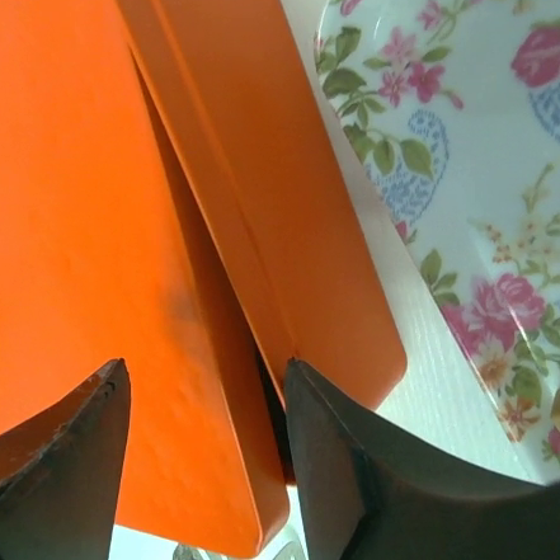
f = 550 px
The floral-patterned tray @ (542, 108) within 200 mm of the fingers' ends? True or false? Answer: True.
